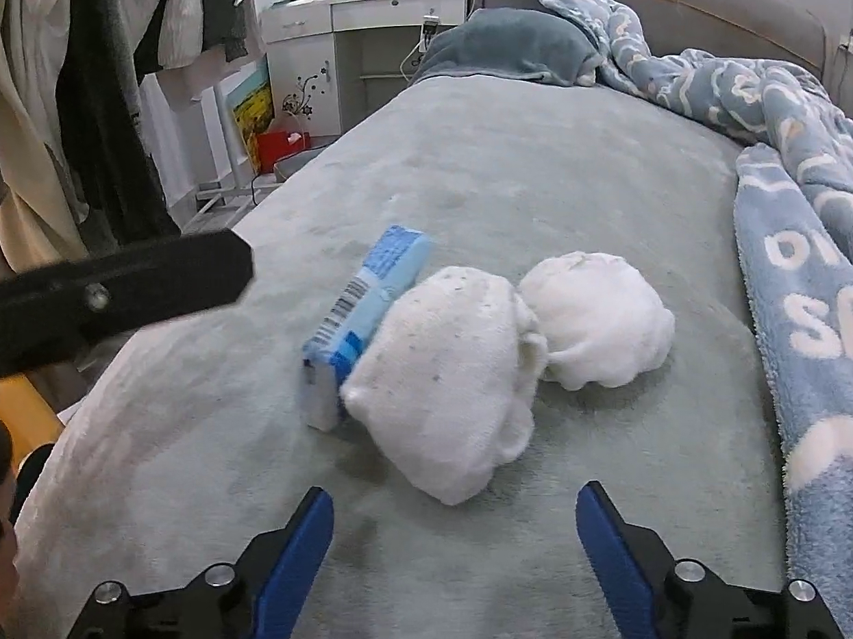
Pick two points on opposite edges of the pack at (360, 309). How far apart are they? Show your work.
Physical size ≈ 7.9 cm
Endpoints: (304, 416), (405, 227)
Size in pixels = √((405 - 304)² + (416 - 227)²) = 214 px
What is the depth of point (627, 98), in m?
0.67
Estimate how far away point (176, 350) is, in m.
0.19
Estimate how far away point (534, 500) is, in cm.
14.0
